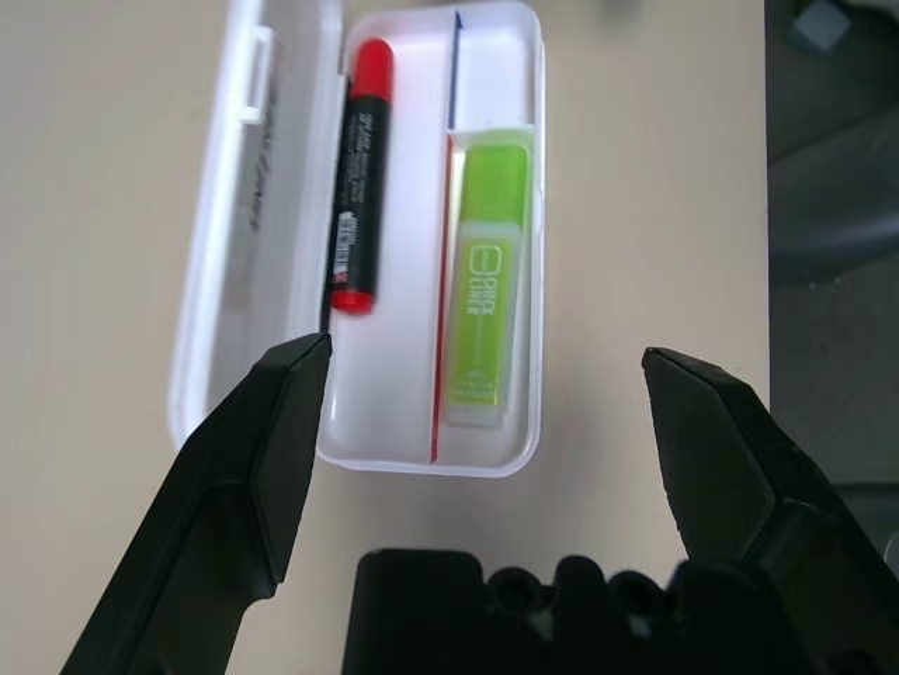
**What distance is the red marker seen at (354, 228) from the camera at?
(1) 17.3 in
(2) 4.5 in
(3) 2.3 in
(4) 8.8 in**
(4)

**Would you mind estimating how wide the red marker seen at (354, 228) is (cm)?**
1.9 cm.

